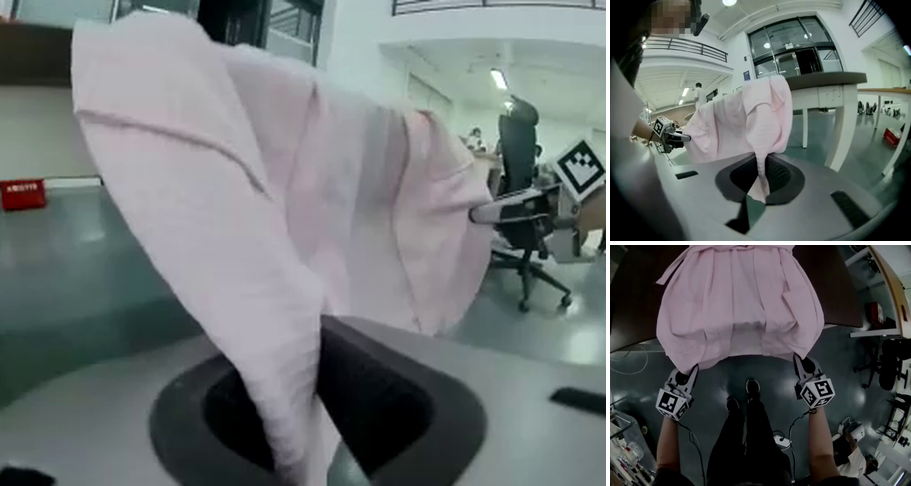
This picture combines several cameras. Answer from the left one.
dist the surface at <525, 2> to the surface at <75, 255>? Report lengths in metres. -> 5.22m
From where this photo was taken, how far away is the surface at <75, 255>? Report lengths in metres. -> 1.18m
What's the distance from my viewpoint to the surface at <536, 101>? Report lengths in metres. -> 4.38m
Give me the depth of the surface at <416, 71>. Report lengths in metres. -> 4.46m
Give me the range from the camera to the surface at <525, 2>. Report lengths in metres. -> 1.95m
